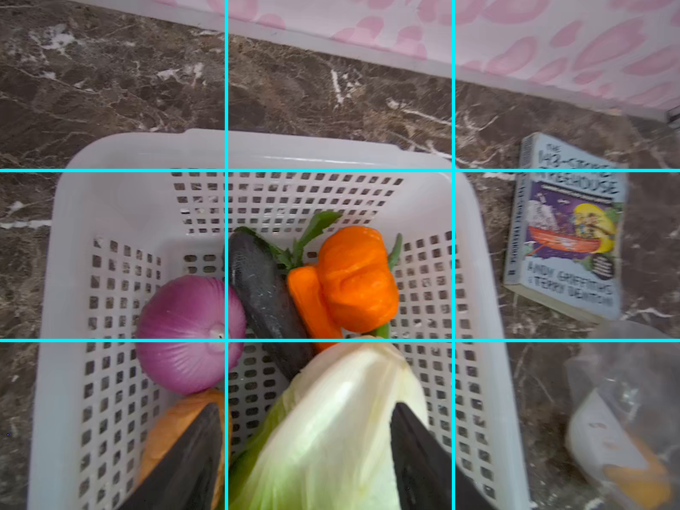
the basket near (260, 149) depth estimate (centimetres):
17.2
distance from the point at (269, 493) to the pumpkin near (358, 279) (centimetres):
12.9
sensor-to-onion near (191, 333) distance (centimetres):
17.1
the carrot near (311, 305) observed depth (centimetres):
22.9
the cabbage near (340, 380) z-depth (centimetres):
16.8
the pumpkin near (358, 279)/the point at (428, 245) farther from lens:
point at (428, 245)
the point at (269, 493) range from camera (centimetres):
15.0
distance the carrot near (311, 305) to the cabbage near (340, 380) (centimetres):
7.2
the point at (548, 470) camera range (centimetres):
34.6
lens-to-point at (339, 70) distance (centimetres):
33.5
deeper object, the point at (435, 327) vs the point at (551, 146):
point at (551, 146)
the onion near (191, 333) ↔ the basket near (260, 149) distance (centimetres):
11.6
